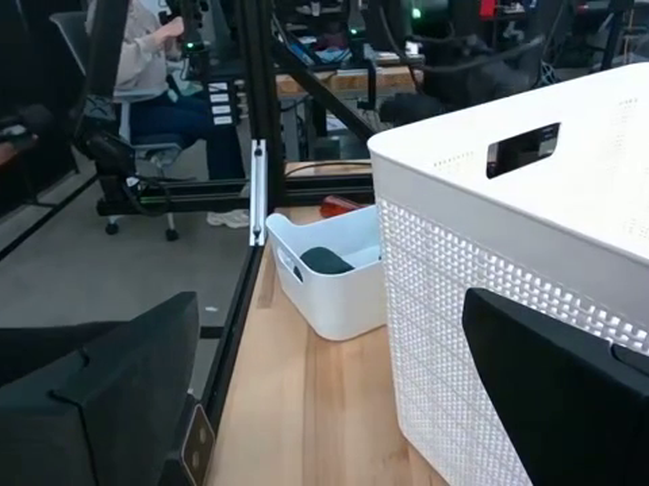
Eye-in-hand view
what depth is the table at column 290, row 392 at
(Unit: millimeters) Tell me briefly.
358 mm.
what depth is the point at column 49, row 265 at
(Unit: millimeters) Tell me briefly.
2129 mm.
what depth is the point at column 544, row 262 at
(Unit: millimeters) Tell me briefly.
155 mm.
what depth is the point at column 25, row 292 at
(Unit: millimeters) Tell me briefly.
1934 mm.
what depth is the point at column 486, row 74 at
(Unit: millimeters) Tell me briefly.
464 mm.
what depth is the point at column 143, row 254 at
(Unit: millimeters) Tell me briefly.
2164 mm.
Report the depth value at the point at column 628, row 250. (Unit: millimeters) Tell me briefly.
I'd say 131 mm.
